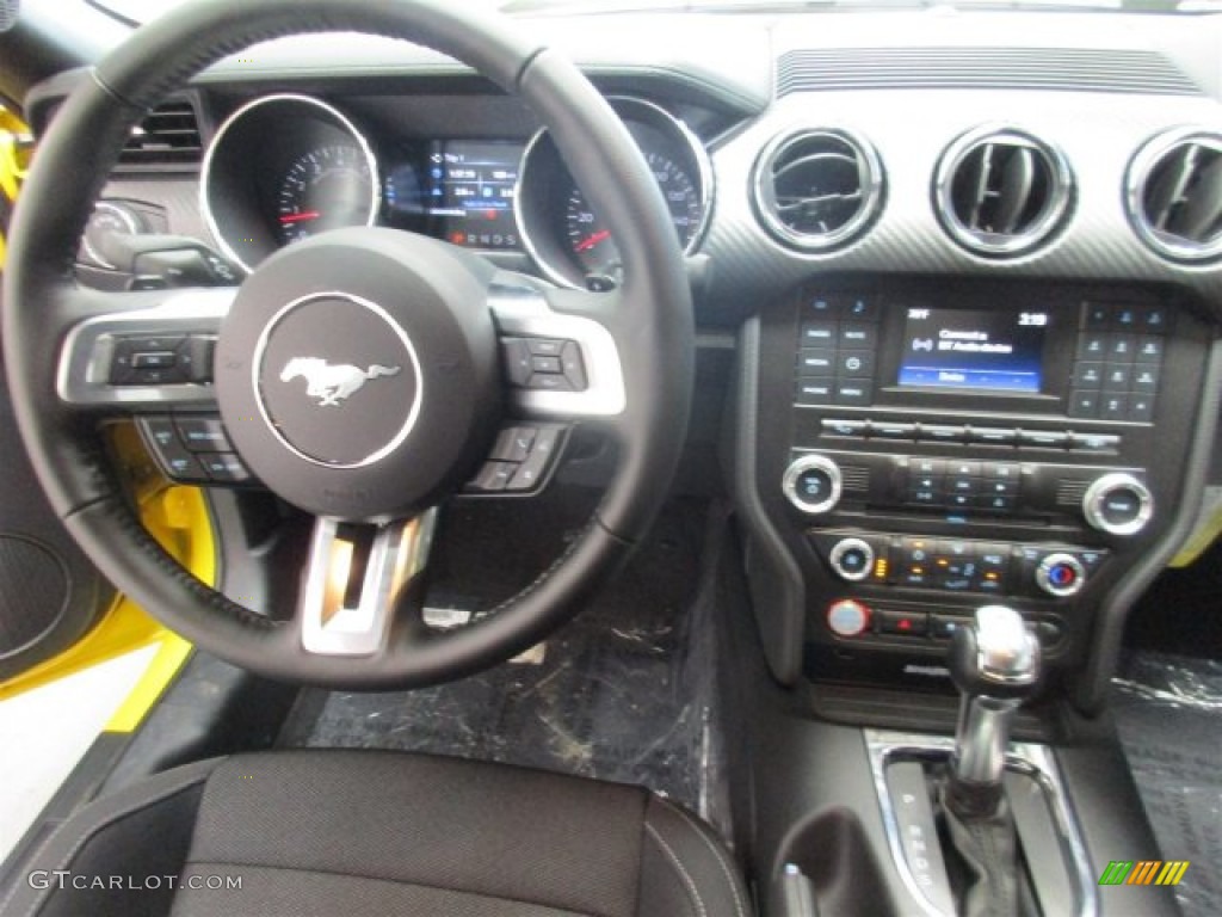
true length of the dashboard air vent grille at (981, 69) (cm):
30
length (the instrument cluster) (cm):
39
